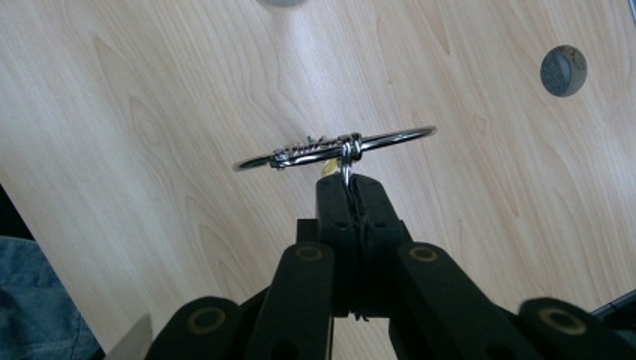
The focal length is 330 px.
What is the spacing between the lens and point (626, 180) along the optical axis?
34.4cm

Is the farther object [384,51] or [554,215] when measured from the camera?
[554,215]

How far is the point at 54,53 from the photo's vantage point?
0.887ft

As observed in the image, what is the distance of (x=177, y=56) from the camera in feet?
0.923

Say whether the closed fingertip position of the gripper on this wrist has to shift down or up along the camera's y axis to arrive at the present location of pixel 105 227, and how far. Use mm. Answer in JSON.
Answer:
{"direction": "down", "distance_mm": 36}

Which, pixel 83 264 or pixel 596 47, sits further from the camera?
pixel 596 47

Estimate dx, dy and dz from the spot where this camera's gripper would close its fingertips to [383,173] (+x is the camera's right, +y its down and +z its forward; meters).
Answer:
(0.054, -0.013, 0.200)

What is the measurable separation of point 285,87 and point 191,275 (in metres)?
0.193

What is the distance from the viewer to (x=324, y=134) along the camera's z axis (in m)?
0.302

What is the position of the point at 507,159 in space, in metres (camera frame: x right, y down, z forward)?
(0.191, -0.020, 0.326)

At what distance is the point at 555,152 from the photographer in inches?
13.02

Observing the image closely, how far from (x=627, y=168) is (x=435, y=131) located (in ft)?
0.721

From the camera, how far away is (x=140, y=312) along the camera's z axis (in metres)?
0.299

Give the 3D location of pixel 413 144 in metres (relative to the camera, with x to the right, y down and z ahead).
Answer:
(0.092, -0.033, 0.313)

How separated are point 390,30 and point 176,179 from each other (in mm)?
237

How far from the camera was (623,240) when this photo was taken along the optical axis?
1.155ft

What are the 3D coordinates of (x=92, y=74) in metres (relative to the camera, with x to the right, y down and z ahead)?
(-0.191, -0.090, 0.275)

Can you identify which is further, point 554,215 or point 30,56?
point 554,215

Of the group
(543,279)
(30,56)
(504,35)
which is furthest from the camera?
(543,279)

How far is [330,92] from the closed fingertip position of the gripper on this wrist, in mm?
205

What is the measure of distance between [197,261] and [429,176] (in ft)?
0.771

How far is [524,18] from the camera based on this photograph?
0.311 metres

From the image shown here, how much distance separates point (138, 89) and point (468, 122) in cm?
30.5

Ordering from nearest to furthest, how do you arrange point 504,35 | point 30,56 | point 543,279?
point 30,56, point 504,35, point 543,279

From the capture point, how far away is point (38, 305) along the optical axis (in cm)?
31.8

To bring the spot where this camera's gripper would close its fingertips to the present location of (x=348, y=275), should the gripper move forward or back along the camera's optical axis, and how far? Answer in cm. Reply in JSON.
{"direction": "back", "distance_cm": 3.2}
